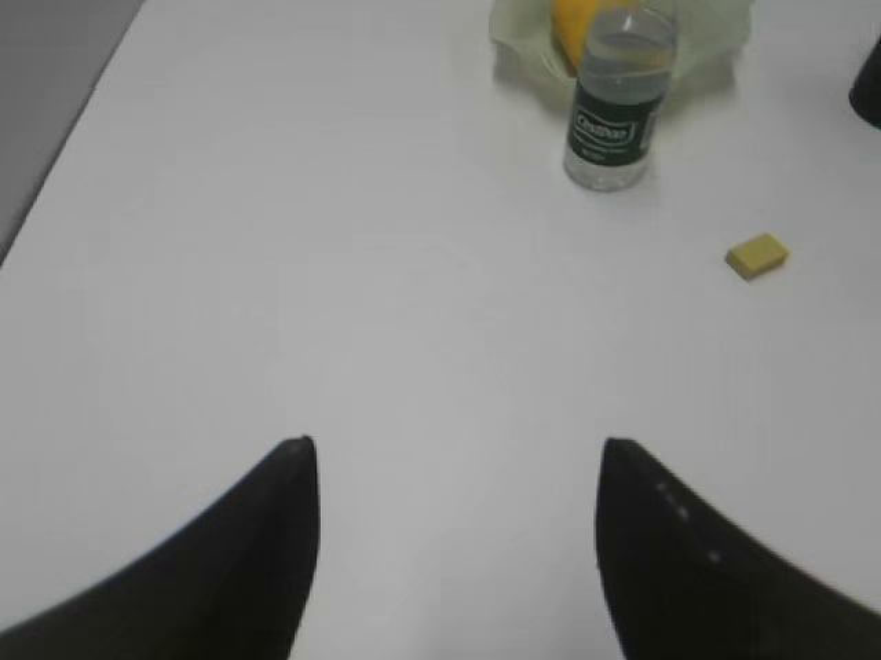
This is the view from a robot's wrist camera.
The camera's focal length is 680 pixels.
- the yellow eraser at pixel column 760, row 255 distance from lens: 428 millimetres.
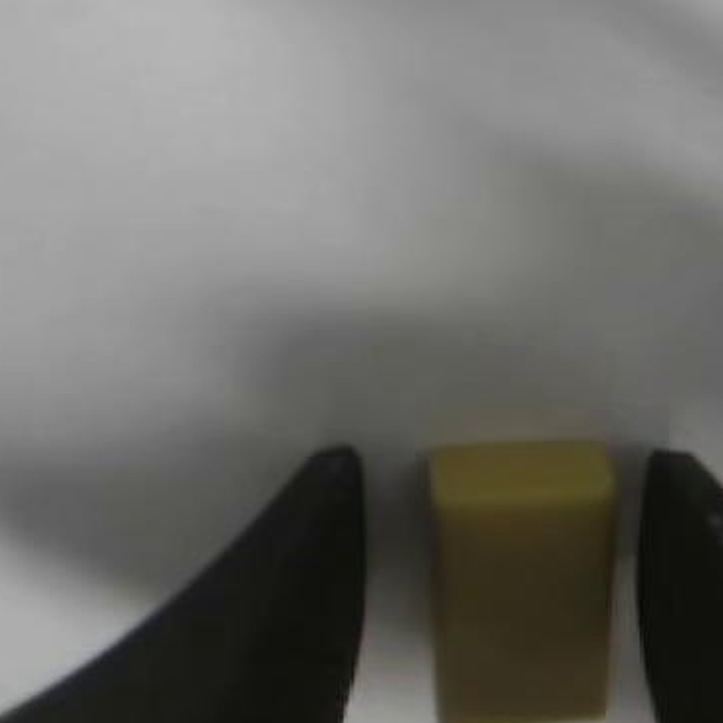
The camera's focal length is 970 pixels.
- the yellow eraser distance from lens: 110 millimetres.
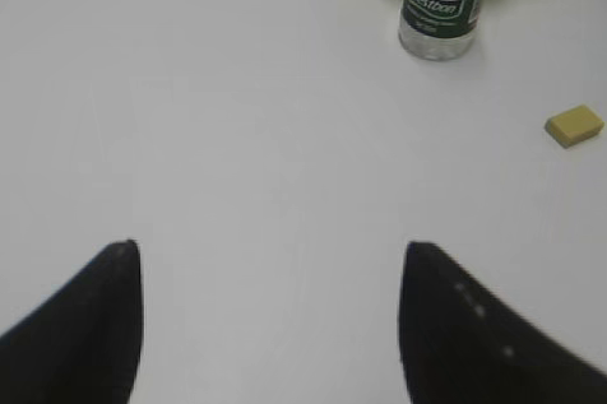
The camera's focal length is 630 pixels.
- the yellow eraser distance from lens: 437 millimetres.
